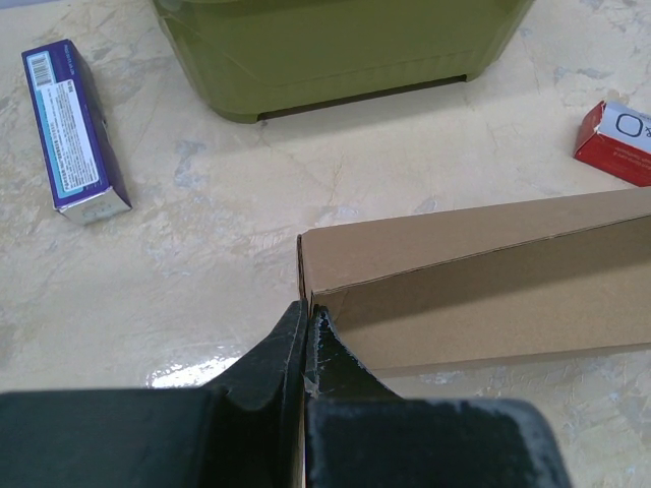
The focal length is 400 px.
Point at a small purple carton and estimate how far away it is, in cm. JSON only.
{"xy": [86, 183], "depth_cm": 33.8}
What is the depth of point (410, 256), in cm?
14.2
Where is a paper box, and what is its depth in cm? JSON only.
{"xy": [543, 279], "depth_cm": 17.4}
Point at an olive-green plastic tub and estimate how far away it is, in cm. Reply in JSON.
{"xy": [256, 56], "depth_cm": 31.8}
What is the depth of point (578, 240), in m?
0.181
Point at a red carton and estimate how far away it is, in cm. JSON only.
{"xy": [613, 141], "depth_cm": 37.4}
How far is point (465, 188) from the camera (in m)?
0.394
